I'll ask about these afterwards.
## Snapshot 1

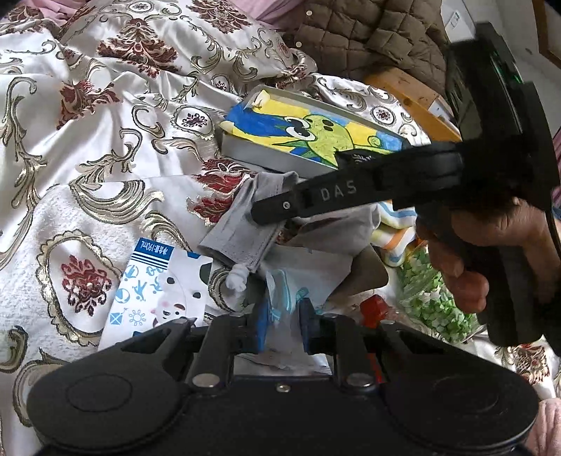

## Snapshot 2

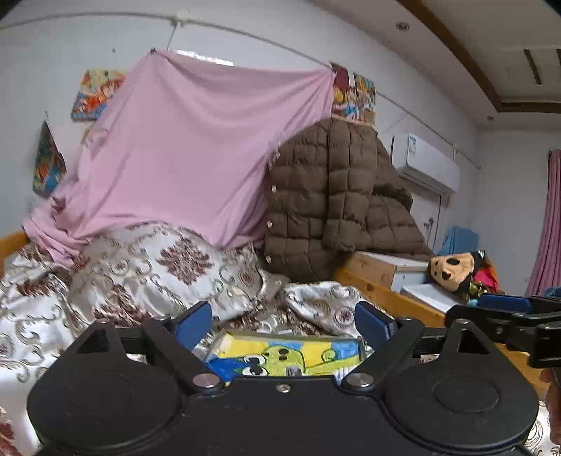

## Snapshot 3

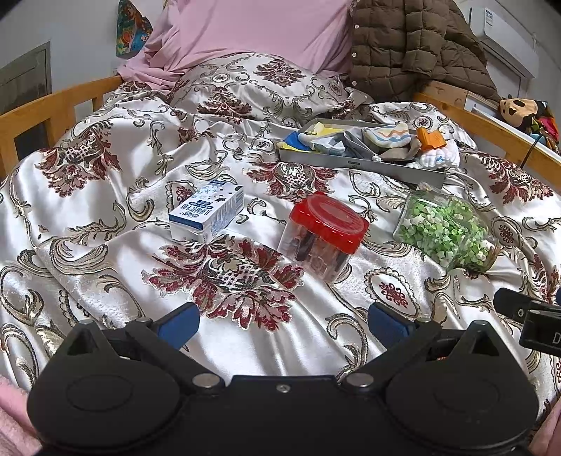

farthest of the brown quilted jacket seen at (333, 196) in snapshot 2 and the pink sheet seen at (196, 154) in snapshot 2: pink sheet
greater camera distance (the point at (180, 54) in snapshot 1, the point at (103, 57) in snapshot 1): point at (180, 54) in snapshot 1
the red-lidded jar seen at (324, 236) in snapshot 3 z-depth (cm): 26.9
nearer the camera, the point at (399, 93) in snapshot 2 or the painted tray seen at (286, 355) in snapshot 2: painted tray seen at (286, 355) in snapshot 2
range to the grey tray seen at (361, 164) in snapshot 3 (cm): 49.9
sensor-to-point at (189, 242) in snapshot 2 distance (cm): 85.6
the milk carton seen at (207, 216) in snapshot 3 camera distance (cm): 30.8
